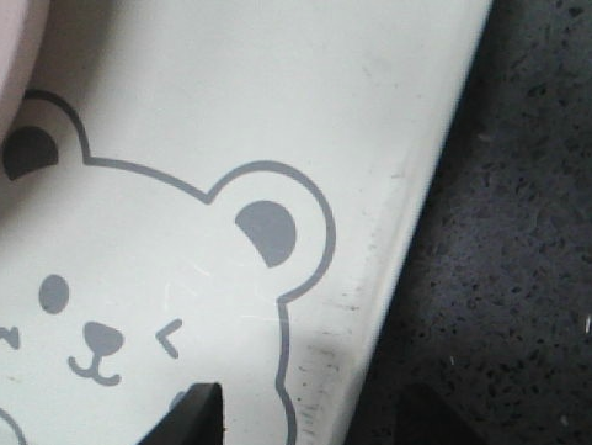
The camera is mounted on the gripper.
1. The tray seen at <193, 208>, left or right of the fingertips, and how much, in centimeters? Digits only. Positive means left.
+2.9
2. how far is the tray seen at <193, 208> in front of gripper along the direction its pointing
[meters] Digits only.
0.049
